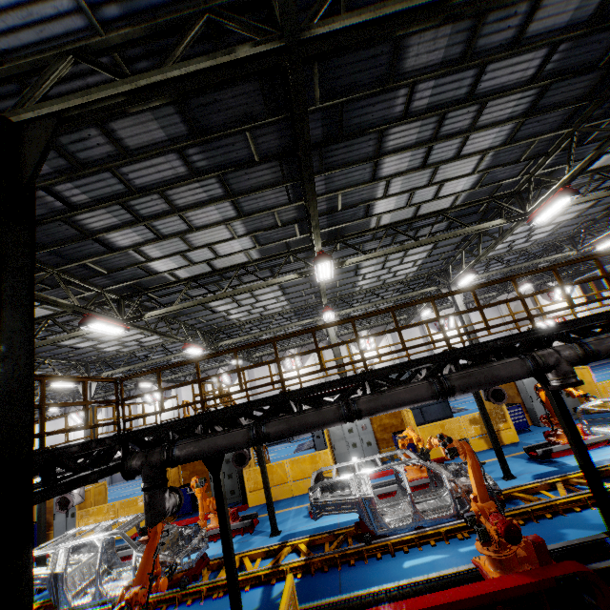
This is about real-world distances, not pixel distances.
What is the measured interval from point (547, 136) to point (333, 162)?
6.36 m

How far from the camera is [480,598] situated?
4.59m

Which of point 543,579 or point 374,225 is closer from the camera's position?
point 543,579

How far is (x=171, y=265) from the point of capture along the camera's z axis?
10.3 m

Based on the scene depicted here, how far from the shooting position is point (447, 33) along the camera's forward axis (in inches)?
205

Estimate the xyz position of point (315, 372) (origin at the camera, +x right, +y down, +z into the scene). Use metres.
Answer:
(0.26, 1.59, 7.24)

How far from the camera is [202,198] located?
761cm

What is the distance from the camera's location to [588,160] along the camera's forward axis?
8.20 meters

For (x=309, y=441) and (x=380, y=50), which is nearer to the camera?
(x=380, y=50)

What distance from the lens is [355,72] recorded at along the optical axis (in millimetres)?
5469

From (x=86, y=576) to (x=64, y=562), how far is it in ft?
4.25

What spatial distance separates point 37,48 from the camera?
13.4 feet

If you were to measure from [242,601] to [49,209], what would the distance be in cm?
979

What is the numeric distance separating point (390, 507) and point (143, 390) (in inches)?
1276

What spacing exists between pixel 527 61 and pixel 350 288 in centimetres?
1235

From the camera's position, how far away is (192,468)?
52.3 feet

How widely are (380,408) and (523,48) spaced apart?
7455mm

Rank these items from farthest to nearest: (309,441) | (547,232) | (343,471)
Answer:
1. (309,441)
2. (547,232)
3. (343,471)

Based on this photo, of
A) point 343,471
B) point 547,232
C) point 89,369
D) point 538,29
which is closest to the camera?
point 538,29

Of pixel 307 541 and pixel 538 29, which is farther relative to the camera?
pixel 307 541

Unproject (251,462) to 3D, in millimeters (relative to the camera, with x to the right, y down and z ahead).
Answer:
(-2668, 7814, 15109)

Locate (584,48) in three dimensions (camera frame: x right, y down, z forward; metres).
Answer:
(5.62, -5.16, 6.12)

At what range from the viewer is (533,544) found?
5.21 m
